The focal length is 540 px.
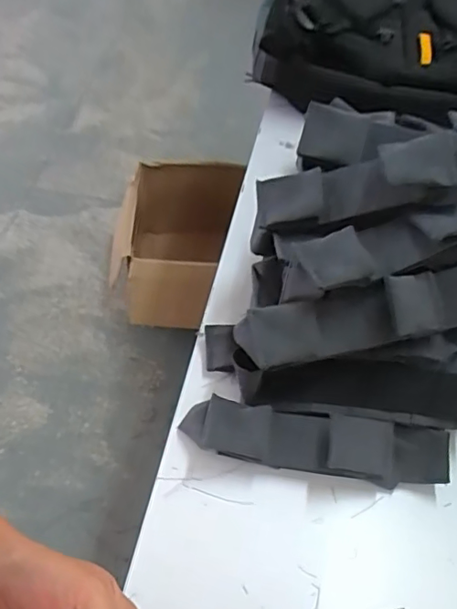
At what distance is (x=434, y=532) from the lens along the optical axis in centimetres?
38.4

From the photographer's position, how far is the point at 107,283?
174.9 centimetres

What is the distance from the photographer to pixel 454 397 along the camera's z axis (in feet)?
1.379

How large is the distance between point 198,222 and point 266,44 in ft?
3.501

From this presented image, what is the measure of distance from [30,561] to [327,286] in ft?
0.904

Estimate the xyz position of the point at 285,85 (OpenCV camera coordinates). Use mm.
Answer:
(72, -261, 788)

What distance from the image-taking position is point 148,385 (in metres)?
1.458

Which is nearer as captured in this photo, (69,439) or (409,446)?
(409,446)

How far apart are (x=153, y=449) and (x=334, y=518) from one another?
3.088 ft

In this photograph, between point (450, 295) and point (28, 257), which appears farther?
point (28, 257)

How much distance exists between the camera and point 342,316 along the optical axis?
41.5cm

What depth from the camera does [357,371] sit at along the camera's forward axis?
1.451 feet

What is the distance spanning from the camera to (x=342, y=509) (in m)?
0.396

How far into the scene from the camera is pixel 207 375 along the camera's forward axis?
479 mm

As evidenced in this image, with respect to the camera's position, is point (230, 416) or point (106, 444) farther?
point (106, 444)

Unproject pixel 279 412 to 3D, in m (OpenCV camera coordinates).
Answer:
(0.041, 0.091, 0.434)

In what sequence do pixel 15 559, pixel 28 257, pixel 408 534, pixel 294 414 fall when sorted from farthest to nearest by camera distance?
pixel 28 257 > pixel 294 414 > pixel 408 534 > pixel 15 559

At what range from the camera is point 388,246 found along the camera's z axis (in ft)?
1.431

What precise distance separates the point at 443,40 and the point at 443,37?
0.010m

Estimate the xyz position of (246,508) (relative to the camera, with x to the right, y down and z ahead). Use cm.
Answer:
(1.4, 16.0, 39.4)

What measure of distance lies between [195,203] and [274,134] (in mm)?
1048

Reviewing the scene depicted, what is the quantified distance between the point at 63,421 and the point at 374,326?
3.688ft

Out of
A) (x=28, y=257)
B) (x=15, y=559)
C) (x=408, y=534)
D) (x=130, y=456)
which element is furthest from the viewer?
(x=28, y=257)
